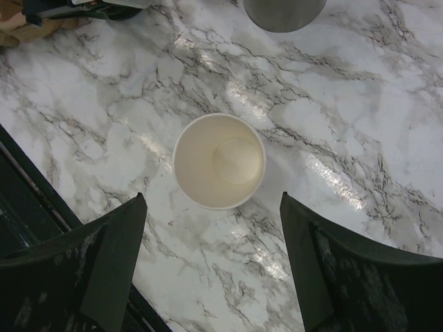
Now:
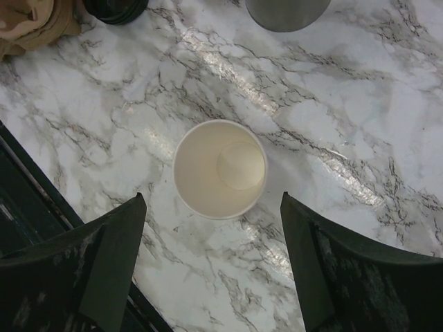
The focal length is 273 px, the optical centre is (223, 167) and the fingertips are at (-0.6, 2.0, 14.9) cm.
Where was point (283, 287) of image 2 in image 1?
[276, 279]
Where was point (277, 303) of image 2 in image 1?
[270, 295]
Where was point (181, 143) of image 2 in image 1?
[181, 135]
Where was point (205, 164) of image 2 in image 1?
[202, 158]
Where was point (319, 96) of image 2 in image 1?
[313, 95]
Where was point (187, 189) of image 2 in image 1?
[185, 180]
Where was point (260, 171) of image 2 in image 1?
[255, 167]
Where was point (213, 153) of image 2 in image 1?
[211, 146]
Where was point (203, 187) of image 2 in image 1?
[201, 179]
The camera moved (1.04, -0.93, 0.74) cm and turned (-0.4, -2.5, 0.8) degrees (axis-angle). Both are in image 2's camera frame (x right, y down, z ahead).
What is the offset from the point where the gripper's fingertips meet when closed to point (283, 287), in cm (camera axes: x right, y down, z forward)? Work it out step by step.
Same point in image 1: (276, 279)
Lens distortion: small
Without the rotation = (276, 279) rotated by (0.4, 2.5, -0.8) degrees = (290, 277)
Shift in y = 277 - 287 = -10 px
Pixels from centre = 277 - 167 = 110 px
Depth = (focal length * move down - pixels from centre * move ahead) / shift = (273 * (-0.93) - 110 * 0.74) / (-10) = (-253.89 - 81.4) / (-10) = -335.29 / (-10) = 33.5 cm
Right of the camera: about 7.4 cm
Down from the camera: about 14.9 cm
From the fingertips = (right, down, depth) - fingertips = (7.4, 14.9, 33.5) - (-0.6, 2.0, 14.9) = (8.0, 12.9, 18.6) cm
Between the fingers? no
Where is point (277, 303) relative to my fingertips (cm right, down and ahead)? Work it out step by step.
Same point in image 1: (270, 295)
Lens distortion: small
Without the rotation = (270, 295) rotated by (0.4, 2.5, -0.8) degrees = (284, 293)
Shift in y = 293 - 303 = -10 px
Pixels from centre = 293 - 167 = 126 px
Depth = (focal length * move down - pixels from centre * move ahead) / shift = (273 * (-0.93) - 126 * 0.74) / (-10) = (-253.89 - 93.24) / (-10) = -347.13 / (-10) = 34.7 cm
Right of the camera: about 6.9 cm
Down from the camera: about 17.5 cm
From the fingertips = (right, down, depth) - fingertips = (6.9, 17.5, 34.7) - (-0.6, 2.0, 14.9) = (7.5, 15.5, 19.8) cm
Between the fingers? no
